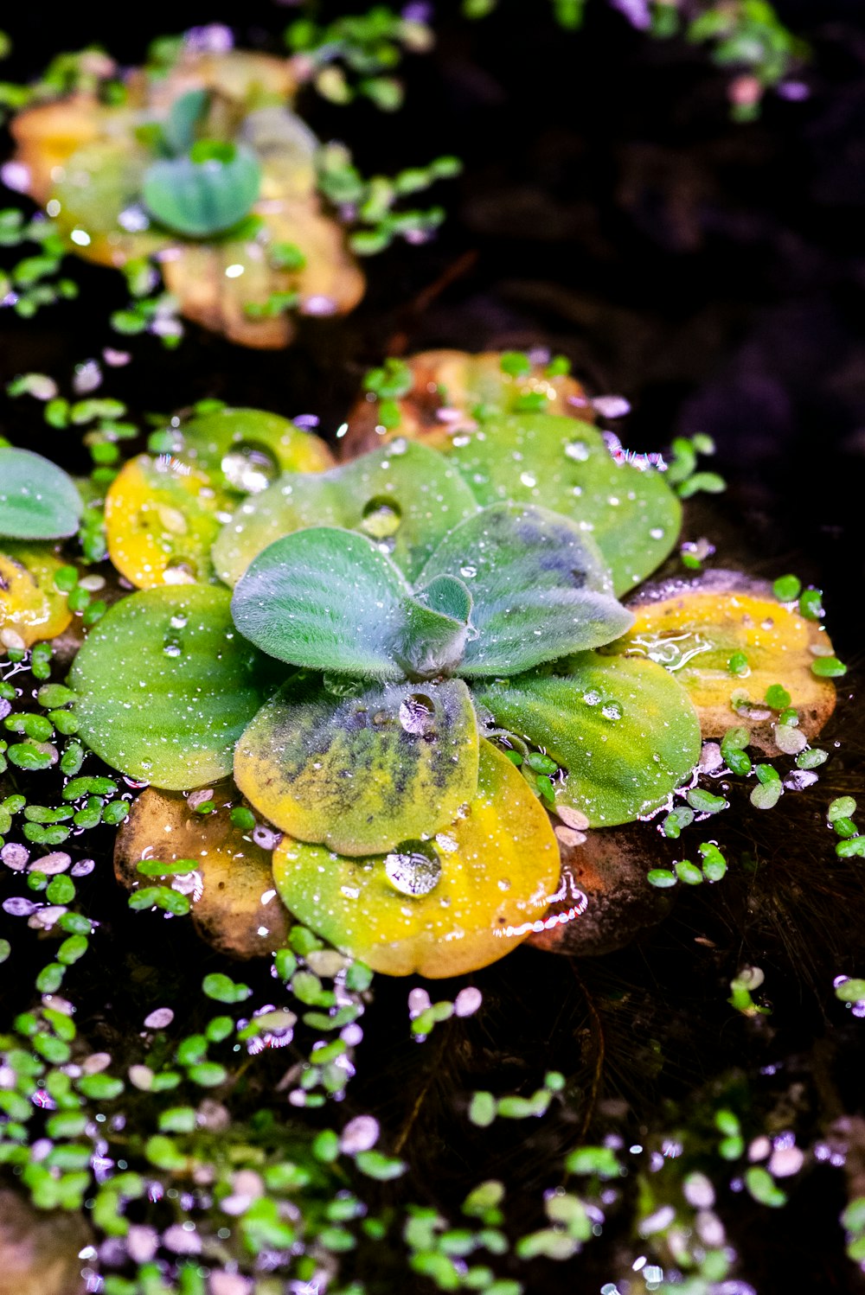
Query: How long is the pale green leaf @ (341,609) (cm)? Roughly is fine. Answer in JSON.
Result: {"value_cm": 3}
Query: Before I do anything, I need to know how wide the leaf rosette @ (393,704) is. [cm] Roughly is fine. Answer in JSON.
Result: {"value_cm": 8}
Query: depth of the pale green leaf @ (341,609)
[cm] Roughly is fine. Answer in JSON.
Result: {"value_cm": 21}
